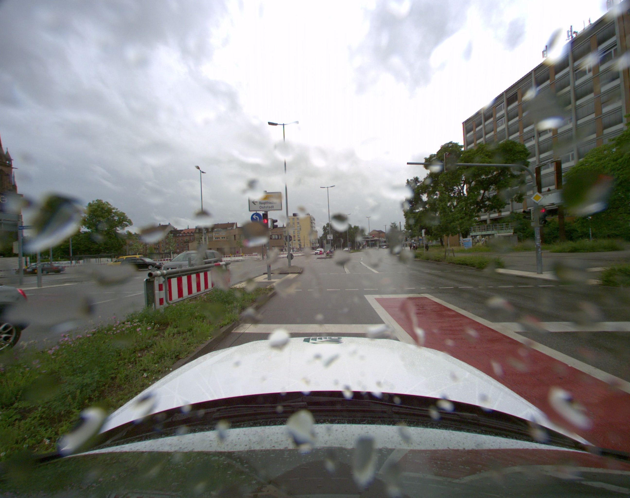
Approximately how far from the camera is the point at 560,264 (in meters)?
13.7

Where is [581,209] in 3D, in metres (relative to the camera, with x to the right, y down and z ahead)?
(14.54, -2.07, 13.11)

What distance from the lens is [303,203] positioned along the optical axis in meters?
12.4

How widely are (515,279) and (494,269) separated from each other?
183 inches

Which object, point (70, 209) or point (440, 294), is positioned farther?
point (70, 209)

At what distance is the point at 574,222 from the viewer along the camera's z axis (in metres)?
13.5

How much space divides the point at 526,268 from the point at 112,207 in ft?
332

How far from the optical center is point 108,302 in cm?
772

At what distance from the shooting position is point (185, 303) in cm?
536

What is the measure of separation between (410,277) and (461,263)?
853cm

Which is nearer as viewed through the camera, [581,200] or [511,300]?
[511,300]

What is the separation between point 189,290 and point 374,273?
10294 millimetres

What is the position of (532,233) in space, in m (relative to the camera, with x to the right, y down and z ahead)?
(32.13, -2.12, 35.51)

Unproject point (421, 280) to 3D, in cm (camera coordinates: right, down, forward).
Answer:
(471, 148, 1084)

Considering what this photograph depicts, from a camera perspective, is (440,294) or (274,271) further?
(274,271)

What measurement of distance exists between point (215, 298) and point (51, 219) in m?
98.1

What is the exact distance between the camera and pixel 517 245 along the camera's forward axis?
28.4m

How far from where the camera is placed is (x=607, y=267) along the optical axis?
8096mm

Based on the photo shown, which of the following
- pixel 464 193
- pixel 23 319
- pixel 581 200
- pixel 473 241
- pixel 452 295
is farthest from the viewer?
pixel 464 193

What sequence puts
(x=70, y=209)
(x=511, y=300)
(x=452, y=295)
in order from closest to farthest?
(x=511, y=300), (x=452, y=295), (x=70, y=209)

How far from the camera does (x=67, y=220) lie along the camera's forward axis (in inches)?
2974

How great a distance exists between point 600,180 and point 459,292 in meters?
12.5

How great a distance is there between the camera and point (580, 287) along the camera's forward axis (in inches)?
306
